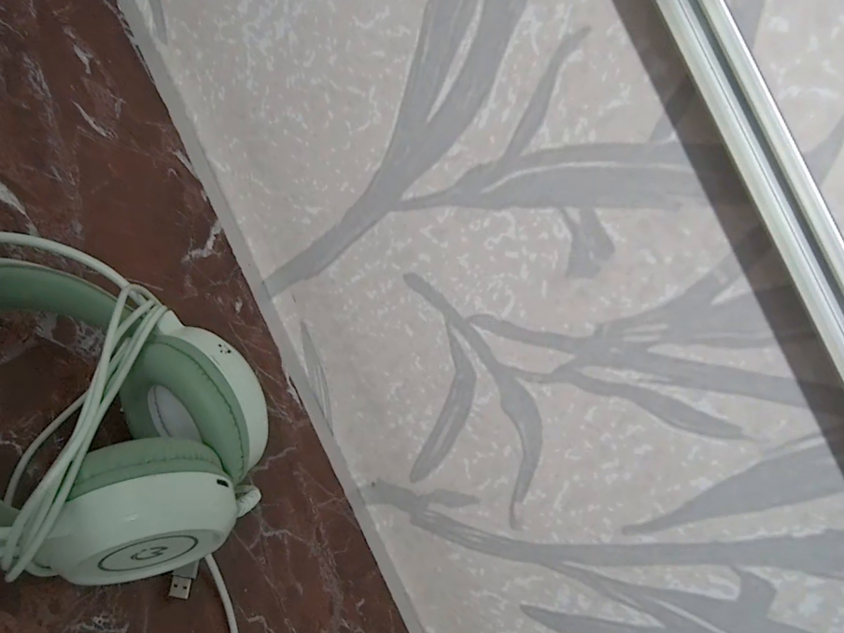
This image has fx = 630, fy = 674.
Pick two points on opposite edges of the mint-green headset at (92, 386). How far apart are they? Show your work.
True span ≈ 17.0 cm
Opposite edges: (4, 568), (141, 287)
Apparent span = √((141 - 4)² + (568 - 287)²) = 313 px
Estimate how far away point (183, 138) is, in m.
0.572
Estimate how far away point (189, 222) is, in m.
0.538
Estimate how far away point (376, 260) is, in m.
0.541
